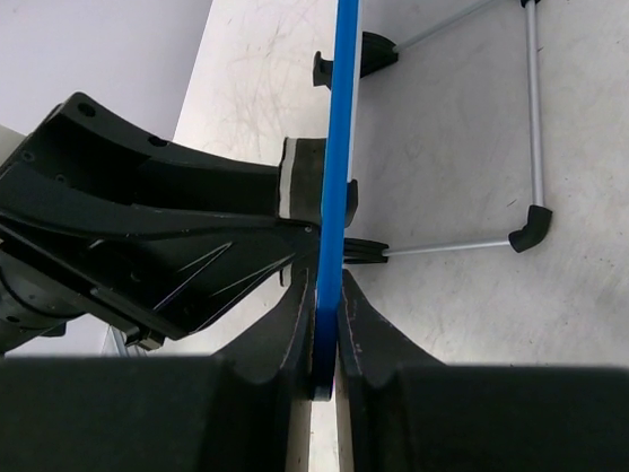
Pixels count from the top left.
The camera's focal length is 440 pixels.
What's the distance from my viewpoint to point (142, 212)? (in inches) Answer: 7.0 in
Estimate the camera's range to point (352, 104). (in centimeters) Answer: 12.1 cm
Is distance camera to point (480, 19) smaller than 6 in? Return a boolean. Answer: false
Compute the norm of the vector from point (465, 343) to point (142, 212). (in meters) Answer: 0.177 m
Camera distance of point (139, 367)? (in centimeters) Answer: 3.5 cm
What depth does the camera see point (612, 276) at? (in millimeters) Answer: 186 mm
